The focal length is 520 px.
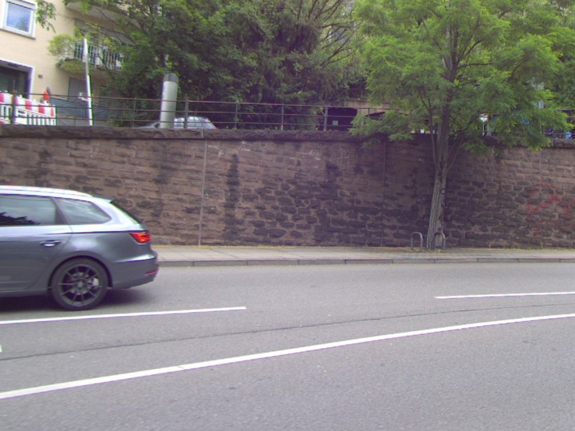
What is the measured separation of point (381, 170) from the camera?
16.9m

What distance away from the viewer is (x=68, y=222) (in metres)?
6.38

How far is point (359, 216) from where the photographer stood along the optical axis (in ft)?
54.3

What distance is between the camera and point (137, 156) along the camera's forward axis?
48.1ft

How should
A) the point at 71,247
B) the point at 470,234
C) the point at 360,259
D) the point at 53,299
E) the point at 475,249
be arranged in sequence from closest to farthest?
1. the point at 71,247
2. the point at 53,299
3. the point at 360,259
4. the point at 475,249
5. the point at 470,234

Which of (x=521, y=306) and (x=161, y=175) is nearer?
(x=521, y=306)

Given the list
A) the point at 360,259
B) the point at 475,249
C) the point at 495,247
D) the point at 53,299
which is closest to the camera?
the point at 53,299

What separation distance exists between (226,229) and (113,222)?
8.63 meters

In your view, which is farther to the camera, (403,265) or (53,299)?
(403,265)

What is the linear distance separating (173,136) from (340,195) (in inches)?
212

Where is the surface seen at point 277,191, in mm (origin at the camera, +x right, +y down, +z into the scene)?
(-277, -713, 15910)

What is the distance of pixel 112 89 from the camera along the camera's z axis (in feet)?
89.7

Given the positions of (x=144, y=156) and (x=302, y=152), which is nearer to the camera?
(x=144, y=156)

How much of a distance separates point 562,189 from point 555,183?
0.33 meters

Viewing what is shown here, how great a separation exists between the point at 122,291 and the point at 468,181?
45.0ft

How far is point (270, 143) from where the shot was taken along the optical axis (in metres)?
16.0

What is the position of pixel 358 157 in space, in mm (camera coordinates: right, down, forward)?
(2324, -1808, 16781)

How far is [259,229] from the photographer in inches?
614

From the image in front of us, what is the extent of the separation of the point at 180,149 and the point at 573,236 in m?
13.5

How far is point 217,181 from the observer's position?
1536 centimetres

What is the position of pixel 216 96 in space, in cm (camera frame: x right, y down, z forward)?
(-298, -488, 2218)

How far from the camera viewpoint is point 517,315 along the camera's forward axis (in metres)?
6.61

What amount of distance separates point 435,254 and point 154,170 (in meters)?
7.94
